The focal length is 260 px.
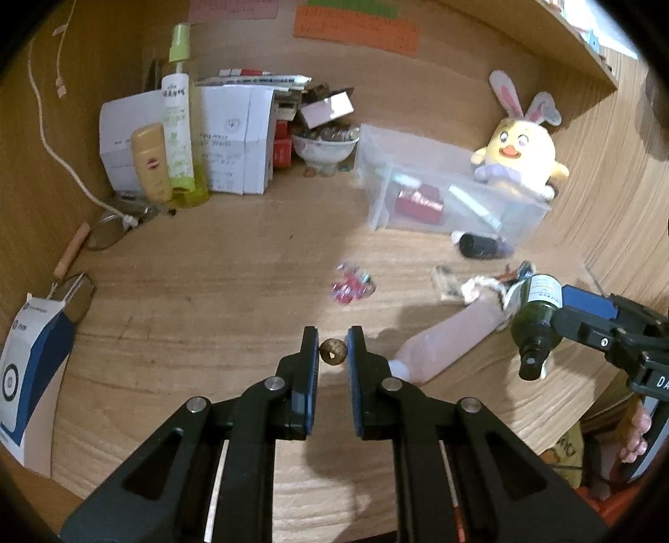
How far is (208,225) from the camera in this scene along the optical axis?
246 mm

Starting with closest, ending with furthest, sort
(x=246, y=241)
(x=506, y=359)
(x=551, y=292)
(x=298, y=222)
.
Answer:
(x=551, y=292) → (x=506, y=359) → (x=246, y=241) → (x=298, y=222)

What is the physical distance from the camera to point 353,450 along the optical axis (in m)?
0.118

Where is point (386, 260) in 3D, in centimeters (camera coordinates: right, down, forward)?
(5.0, -0.9, 24.0)

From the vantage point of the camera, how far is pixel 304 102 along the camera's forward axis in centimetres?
31.7

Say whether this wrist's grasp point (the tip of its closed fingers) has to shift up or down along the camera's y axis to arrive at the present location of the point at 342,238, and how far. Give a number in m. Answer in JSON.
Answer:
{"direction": "up", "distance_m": 0.066}

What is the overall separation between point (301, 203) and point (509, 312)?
251mm

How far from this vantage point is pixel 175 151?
8.54 inches

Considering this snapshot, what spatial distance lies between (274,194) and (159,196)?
0.147 metres

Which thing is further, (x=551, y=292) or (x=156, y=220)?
(x=156, y=220)

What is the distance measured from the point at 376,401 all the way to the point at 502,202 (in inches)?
11.31

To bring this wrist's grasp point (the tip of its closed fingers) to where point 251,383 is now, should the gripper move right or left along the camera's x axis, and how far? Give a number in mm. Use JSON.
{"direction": "left", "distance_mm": 51}

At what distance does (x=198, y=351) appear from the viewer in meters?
0.149

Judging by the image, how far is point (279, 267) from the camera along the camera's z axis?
21.6cm

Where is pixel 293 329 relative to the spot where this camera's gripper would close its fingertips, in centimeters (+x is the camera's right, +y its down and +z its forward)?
(-2.8, 0.7, 4.3)

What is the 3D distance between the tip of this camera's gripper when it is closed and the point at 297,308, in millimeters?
64

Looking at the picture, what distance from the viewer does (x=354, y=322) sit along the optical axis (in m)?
0.185

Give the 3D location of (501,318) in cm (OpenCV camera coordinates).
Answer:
(14.7, 4.3, 18.8)

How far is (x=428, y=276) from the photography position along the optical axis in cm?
23.2

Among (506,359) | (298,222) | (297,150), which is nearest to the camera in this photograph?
(506,359)

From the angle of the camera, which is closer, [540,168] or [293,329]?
[293,329]

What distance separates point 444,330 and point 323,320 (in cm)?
8.8

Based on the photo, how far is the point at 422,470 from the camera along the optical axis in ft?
0.144

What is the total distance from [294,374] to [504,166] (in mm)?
471

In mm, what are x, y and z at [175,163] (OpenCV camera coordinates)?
(-175, -118, 225)

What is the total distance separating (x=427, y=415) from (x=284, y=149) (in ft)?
1.118
